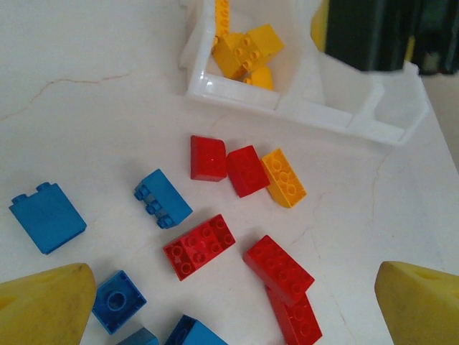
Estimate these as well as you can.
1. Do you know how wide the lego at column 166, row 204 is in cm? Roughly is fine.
Just about 3 centimetres.
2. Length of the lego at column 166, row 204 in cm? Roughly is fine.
It comes to about 5 centimetres.
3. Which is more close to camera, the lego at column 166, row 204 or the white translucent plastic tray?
The lego, by the look of it.
